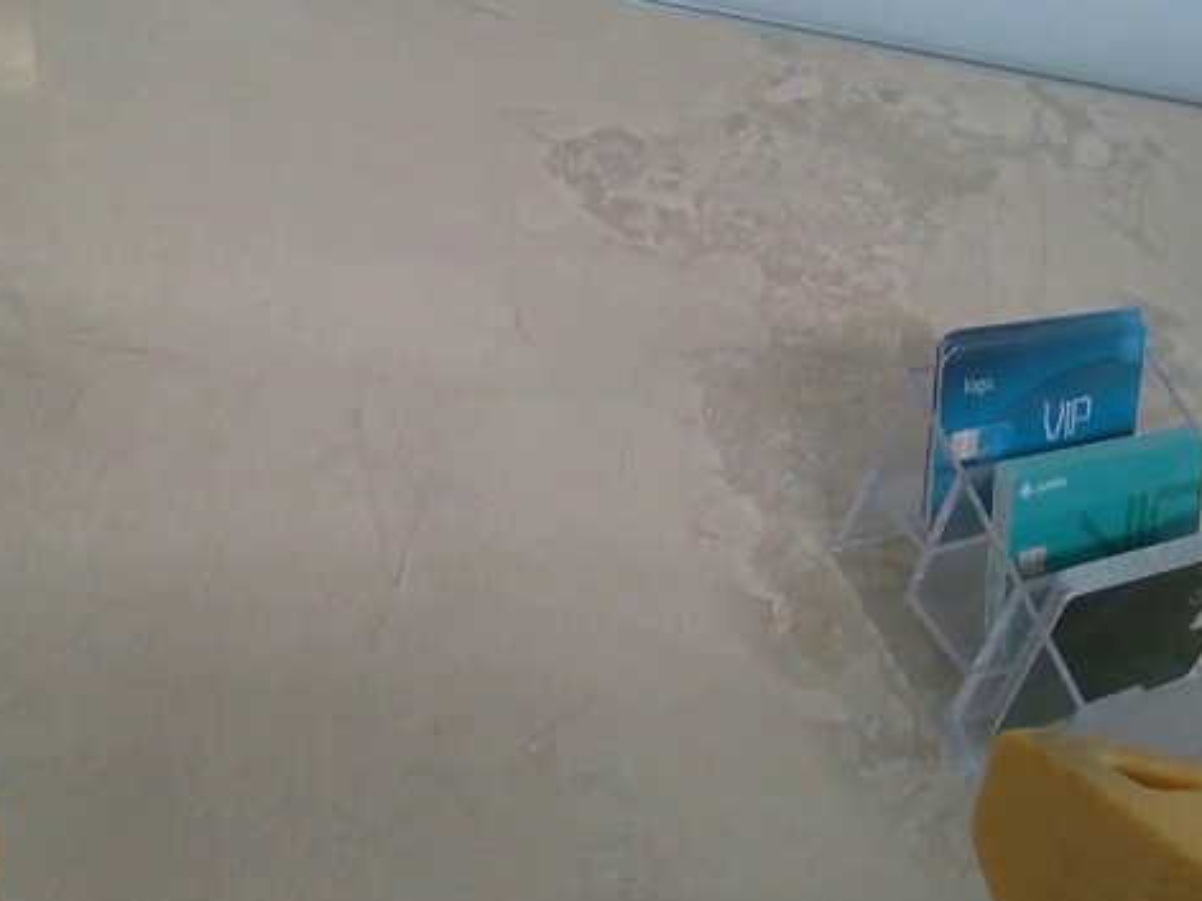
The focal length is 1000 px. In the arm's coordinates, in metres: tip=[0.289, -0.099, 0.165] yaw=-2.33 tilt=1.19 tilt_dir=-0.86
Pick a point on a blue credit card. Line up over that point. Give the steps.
Blue credit card: pixel (1050, 384)
Going straight down, the gripper lands: below the image
Offset right in the image ≈ 0.199 m
Offset up in the image ≈ 0.170 m
Image right, in the arm's axes = (cos(yaw), sin(yaw)) = (cos(-2.33), sin(-2.33)) = (-0.688, -0.725)
Image up, in the arm's axes = (-sin(yaw), cos(yaw)) = (0.725, -0.688)
Move = offset right × image right + offset up × image up = 0.199 × (-0.688, -0.725) + 0.170 × (0.725, -0.688) = (-0.014, -0.261) m
Target = tip + move = (0.289, -0.099) + (-0.014, -0.261) = (0.275, -0.360) m
Distance to move = √((-0.014)² + (-0.261)²) = 0.261 m
Lined up to begin with (within 0.02 m)? 0.261 ≥ 0.02, so no
